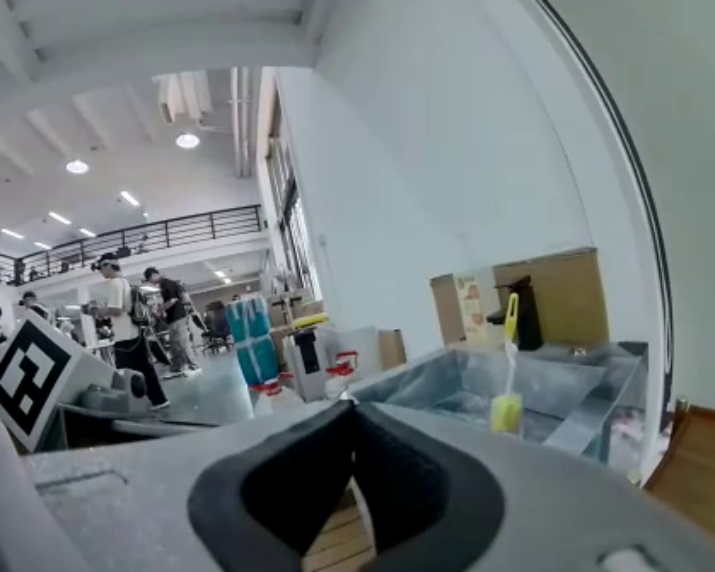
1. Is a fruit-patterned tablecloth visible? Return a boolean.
false
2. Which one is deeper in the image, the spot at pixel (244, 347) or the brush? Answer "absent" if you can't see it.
the spot at pixel (244, 347)
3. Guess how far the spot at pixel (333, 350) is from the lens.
155.0 cm
